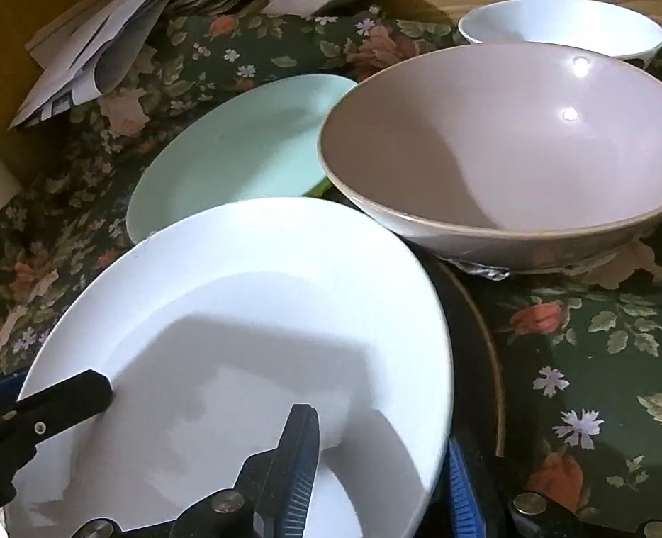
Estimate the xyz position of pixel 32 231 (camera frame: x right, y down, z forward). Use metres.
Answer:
(-0.294, -0.044, 0.357)

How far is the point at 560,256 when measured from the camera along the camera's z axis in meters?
0.12

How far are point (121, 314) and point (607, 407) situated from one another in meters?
0.21

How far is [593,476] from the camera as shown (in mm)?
101

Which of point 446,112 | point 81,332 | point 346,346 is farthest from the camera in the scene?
point 446,112

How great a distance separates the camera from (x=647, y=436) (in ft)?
0.33

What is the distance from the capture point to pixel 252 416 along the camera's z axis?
0.14 metres

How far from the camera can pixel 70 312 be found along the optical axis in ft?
0.63

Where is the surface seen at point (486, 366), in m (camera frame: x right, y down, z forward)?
(0.046, 0.029, 0.123)

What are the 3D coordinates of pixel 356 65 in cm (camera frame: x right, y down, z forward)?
(1.7, -16.2, 32.1)

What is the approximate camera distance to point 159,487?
0.450ft

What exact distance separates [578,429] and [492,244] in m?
0.06

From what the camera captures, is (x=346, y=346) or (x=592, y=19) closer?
(x=346, y=346)

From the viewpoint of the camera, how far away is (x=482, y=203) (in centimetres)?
19.3

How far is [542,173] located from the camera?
19.0cm

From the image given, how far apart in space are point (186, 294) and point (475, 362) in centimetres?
13.3

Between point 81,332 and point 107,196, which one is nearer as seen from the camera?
point 81,332

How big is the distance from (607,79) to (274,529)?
225 mm

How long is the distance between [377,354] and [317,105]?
236mm

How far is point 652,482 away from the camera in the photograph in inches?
3.56

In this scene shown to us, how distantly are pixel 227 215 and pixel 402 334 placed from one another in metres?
0.10

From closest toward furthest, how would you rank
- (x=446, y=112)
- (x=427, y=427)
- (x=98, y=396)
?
(x=427, y=427)
(x=98, y=396)
(x=446, y=112)

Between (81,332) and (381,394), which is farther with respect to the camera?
(81,332)
